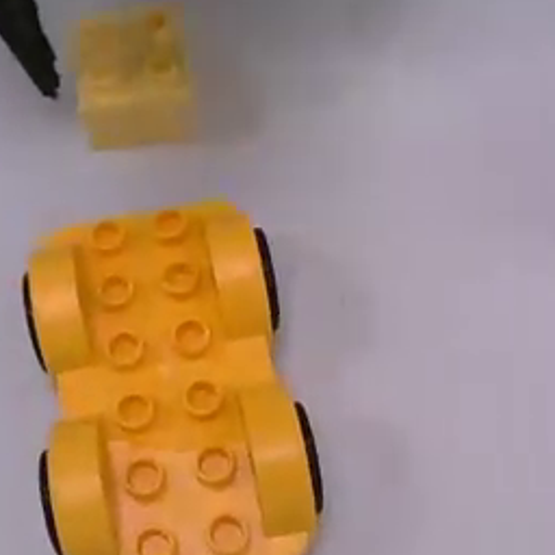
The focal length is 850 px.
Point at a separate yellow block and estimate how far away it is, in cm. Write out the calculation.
Position in the image: (135, 89)
Opposite edges: (126, 12), (141, 144)
Apparent size = sqrt((141 - 126)**2 + (144 - 12)**2) = 133 px
Physical size ~ 3.8 cm
Distance from the camera = focal length * physical size / apparent size = 850 * 3.8 / 133 = 24.3 cm
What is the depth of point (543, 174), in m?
0.237
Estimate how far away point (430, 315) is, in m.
0.223
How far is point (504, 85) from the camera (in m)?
0.250
